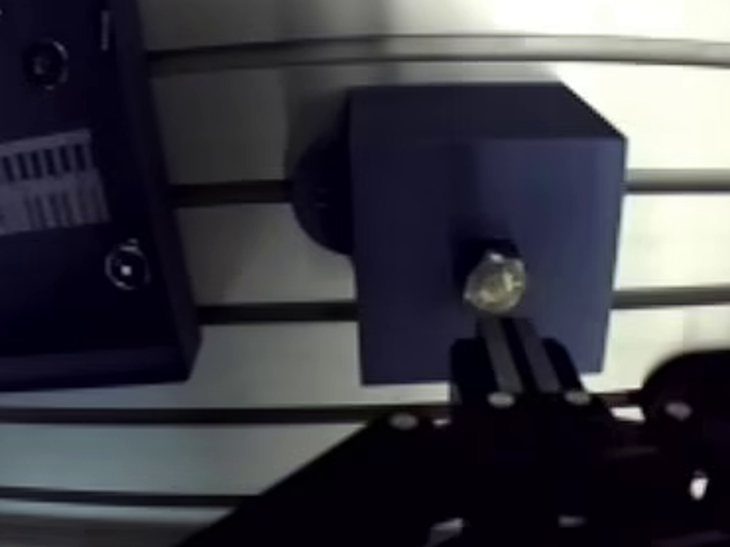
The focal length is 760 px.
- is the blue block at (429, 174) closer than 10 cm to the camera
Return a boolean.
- False
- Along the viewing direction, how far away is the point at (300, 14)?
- 24.1 cm.
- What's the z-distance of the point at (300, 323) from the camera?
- 29.4 cm.
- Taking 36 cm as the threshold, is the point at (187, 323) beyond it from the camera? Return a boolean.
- False
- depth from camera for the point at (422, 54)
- 25.2 cm.
